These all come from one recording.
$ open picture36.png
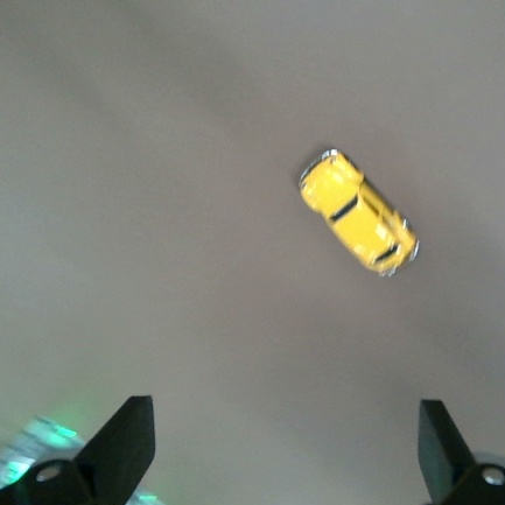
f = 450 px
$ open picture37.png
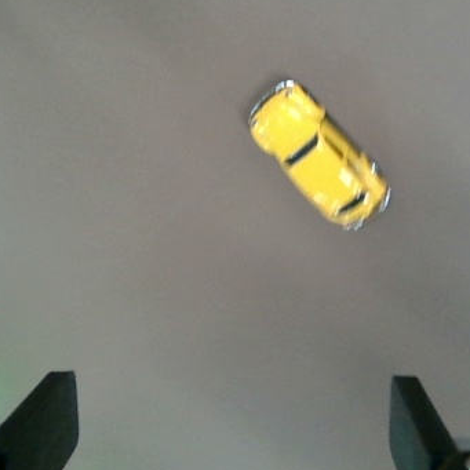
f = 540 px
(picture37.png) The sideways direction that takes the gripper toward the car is right.
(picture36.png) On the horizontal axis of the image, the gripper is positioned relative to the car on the left.
